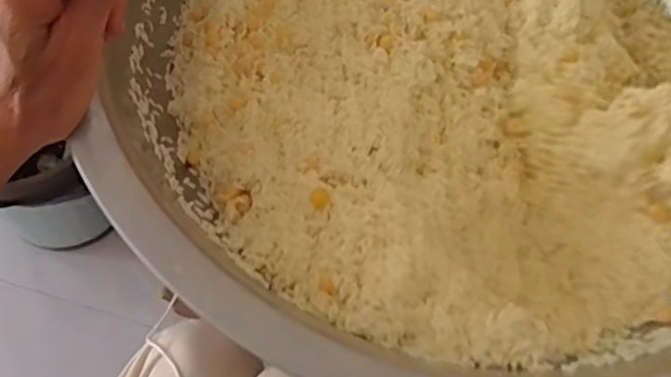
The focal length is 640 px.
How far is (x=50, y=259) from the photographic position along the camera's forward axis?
2.549ft

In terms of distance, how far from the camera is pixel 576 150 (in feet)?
1.197

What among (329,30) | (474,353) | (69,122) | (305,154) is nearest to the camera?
(69,122)

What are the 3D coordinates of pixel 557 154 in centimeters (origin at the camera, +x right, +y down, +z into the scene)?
(11.5, -2.0, 37.1)

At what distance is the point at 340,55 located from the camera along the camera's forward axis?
0.382 meters

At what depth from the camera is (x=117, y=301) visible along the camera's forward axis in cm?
83.0

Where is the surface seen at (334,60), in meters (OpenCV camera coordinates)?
(-0.002, -0.076, 0.383)

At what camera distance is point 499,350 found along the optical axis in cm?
29.9

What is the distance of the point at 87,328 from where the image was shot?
0.813m

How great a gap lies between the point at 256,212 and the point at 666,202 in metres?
0.197

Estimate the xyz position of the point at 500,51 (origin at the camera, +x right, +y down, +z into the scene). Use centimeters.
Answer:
(9.8, -8.4, 41.1)

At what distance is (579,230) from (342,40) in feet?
0.534

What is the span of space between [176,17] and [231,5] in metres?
0.039

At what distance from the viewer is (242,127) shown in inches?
13.96

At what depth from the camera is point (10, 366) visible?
761mm

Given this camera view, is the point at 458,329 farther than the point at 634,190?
No

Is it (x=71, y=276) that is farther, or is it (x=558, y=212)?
(x=71, y=276)

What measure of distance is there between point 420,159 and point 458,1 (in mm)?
107

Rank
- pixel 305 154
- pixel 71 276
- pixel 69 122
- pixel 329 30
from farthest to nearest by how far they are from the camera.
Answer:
1. pixel 71 276
2. pixel 329 30
3. pixel 305 154
4. pixel 69 122

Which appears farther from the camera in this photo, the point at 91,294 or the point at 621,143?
the point at 91,294

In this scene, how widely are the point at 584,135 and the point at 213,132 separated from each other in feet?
0.638

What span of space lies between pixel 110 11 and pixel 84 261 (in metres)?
0.604

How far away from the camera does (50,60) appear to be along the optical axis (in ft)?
0.800
